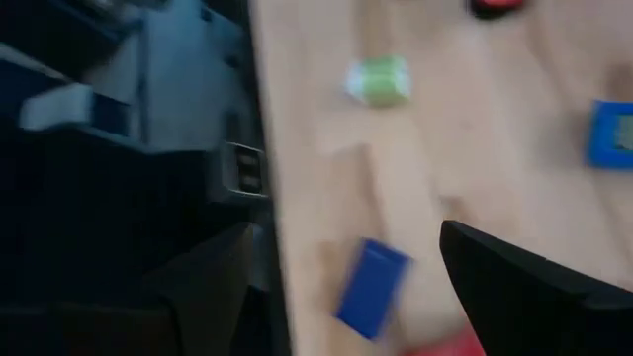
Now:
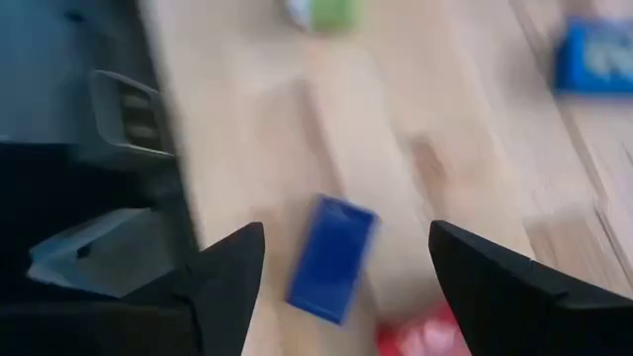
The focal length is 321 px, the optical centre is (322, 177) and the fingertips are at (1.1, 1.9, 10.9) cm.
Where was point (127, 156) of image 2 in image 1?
[240, 198]
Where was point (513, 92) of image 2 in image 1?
[544, 162]
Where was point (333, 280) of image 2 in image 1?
[372, 306]
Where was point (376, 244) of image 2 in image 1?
[407, 282]
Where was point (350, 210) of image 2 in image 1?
[389, 252]
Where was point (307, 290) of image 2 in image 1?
[351, 311]
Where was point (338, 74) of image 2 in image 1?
[390, 140]
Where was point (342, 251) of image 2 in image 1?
[379, 284]
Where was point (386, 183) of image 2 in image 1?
[421, 232]
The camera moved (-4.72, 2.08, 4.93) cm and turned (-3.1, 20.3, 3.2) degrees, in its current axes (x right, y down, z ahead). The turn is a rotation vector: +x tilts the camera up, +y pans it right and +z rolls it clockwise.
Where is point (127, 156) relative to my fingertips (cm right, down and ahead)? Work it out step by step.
Match in image 1: (240, 198)
Lens distortion: small
Without the rotation = (240, 198) rotated by (3.1, -20.3, -3.2) degrees = (102, 191)
Shift in y = 191 - 156 = 35 px
Pixels from centre = 191 - 177 = 14 px
Depth = (focal length * move down - pixels from centre * move ahead) / shift = (321 * 2.08 - 14 * 4.93) / 35 = (667.68 - 69.02) / 35 = 598.66 / 35 = 17.1 cm
Right of the camera = (x - centre x) * depth / focal length = (127 - 322) * 17.1 / 321 = -10.4 cm
Down from the camera = (y - centre y) * depth / focal length = (156 - 177) * 17.1 / 321 = -1.1 cm
Offset = (right, down, depth) - fingertips = (-10.4, -1.1, 17.1) - (1.1, 1.9, 10.9) = (-11.5, -3.0, 6.2) cm
Between the fingers? no
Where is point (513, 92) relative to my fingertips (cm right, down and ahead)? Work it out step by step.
Match in image 1: (544, 162)
Lens distortion: small
Without the rotation = (544, 162) rotated by (3.1, -20.3, -3.2) degrees = (403, 140)
Shift in x = 403 - 513 = -110 px
Pixels from centre = 403 - 322 = 81 px
Depth = (focal length * move right - pixels from centre * move ahead) / shift = (321 * (-4.72) - 81 * 4.93) / (-110) = (-1515.12 - 399.33) / (-110) = -1914.45 / (-110) = 17.4 cm
Right of the camera = (x - centre x) * depth / focal length = (513 - 322) * 17.4 / 321 = 10.4 cm
Down from the camera = (y - centre y) * depth / focal length = (92 - 177) * 17.4 / 321 = -4.6 cm
Offset = (right, down, depth) - fingertips = (10.4, -4.6, 17.4) - (1.1, 1.9, 10.9) = (9.3, -6.5, 6.5) cm
Between the fingers? no
